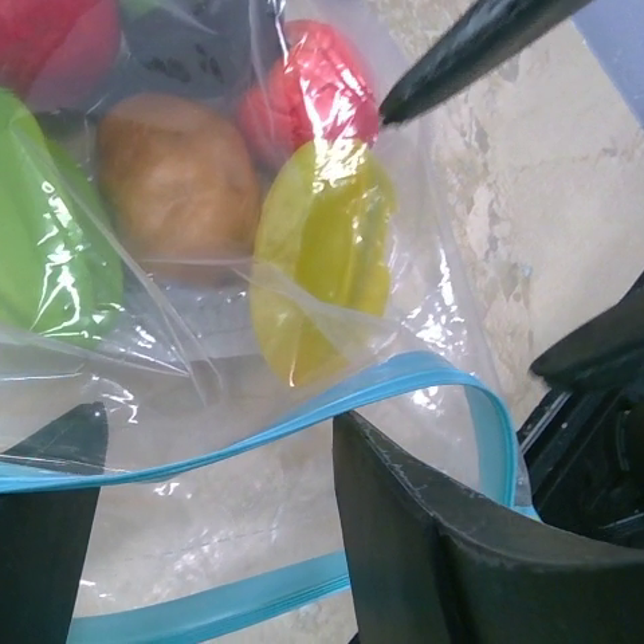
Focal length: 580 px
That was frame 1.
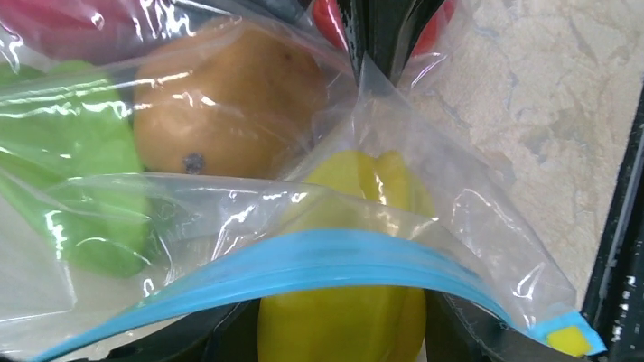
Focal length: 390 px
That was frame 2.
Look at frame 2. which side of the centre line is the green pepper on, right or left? left
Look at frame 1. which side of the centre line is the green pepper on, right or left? left
